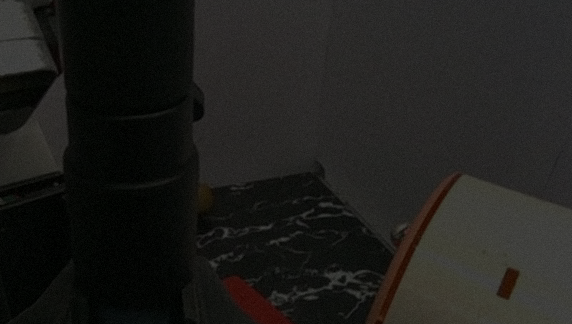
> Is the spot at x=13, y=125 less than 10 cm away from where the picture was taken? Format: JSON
{"answer": false}
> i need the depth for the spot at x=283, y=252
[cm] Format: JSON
{"answer_cm": 79.8}
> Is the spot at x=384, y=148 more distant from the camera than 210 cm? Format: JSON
{"answer": false}
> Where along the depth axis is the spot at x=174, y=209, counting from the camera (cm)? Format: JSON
{"answer_cm": 10.9}
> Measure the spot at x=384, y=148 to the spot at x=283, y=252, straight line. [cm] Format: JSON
{"answer_cm": 19.6}
